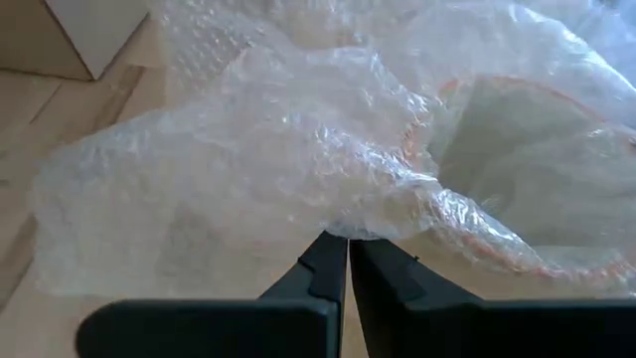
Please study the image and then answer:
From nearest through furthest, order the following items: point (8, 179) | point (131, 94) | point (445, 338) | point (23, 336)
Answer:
point (445, 338), point (23, 336), point (8, 179), point (131, 94)

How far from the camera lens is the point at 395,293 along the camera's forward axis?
0.202 ft

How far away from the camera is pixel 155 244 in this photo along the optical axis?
7.15 inches

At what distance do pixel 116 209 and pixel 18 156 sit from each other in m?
0.102

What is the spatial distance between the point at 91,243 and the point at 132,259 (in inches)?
1.05

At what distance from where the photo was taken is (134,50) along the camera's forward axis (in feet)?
0.936

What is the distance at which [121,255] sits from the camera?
0.182 metres

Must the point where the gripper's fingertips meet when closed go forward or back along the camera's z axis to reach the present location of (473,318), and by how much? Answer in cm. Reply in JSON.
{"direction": "back", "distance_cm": 7.3}

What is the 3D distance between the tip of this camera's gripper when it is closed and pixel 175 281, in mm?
119

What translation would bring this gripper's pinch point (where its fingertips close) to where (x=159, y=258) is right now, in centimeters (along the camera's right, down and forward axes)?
(-10.1, 2.4, 7.1)

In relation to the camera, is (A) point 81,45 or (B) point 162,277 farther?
(A) point 81,45

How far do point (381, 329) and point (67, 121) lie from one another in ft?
0.906

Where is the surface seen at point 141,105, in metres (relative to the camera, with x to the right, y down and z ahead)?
(-0.141, -0.061, 0.252)

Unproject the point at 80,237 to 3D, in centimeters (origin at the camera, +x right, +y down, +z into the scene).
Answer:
(-13.9, 3.2, 18.5)

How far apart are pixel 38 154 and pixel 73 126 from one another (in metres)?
0.029

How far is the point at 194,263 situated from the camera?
0.586 ft

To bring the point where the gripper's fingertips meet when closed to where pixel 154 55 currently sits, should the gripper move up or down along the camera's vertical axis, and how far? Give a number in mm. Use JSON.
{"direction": "up", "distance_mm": 132}

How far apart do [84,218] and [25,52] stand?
158 millimetres

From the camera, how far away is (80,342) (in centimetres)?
3.5

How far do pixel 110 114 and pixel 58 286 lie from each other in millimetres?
130

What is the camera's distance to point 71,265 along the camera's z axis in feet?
0.597

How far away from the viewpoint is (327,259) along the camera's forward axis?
7.5cm

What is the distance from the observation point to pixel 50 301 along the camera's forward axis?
175 mm

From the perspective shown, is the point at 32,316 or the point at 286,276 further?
the point at 32,316

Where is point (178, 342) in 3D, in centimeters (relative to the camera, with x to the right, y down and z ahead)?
(-1.6, 1.8, 3.5)

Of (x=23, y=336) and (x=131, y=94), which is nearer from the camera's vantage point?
(x=23, y=336)

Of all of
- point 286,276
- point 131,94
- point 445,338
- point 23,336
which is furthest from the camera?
point 131,94
